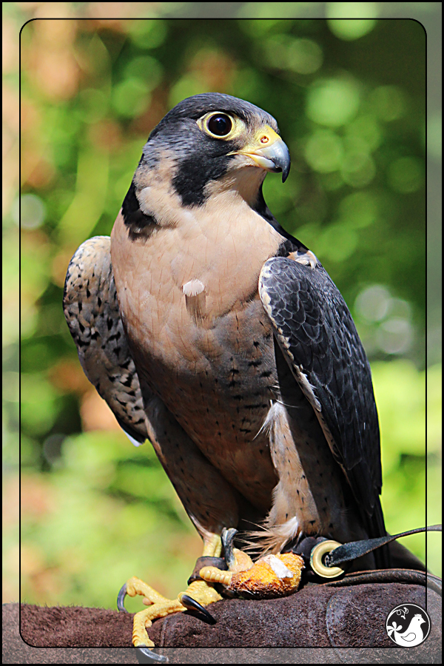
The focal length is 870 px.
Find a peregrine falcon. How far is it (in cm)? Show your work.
Location: (226, 344)
Opposite edges: (167, 115), (282, 551)
Apparent size = √((282 − 167)² + (551 − 115)²) = 451 px
True size ≈ 25.0 cm
Depth = focal length × true size / apparent size = 870 × 25.0 / 451 = 48.2 cm
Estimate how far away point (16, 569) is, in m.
0.524
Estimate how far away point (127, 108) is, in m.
0.531
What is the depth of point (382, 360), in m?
0.543
